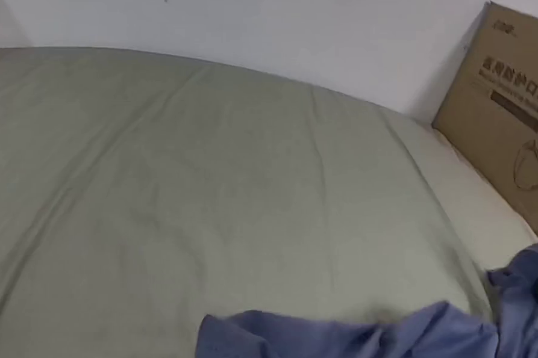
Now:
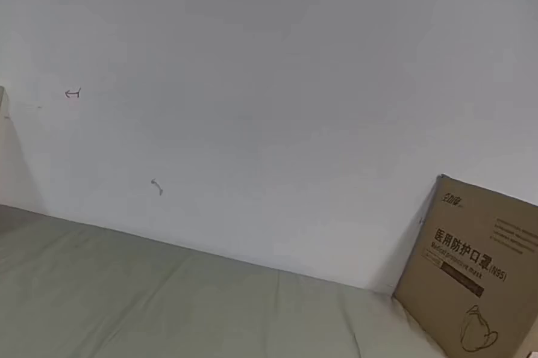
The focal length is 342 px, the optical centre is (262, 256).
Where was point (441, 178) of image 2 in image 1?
[490, 5]
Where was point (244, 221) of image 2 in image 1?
[267, 27]
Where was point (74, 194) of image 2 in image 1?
[59, 16]
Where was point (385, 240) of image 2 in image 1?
[427, 62]
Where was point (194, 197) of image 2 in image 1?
[207, 1]
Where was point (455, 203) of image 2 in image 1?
[507, 31]
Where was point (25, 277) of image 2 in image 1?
[3, 101]
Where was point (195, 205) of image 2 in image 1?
[208, 10]
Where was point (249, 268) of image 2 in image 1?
[275, 80]
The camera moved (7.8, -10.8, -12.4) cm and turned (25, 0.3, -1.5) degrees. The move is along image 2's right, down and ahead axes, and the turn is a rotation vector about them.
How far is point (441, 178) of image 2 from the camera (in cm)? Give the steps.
Match in image 1: (490, 5)
Lens distortion: too large to triangulate
Depth ≈ 112.5 cm
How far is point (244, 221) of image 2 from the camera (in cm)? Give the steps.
Match in image 1: (267, 27)
Lens distortion: too large to triangulate
Depth ≈ 108.0 cm
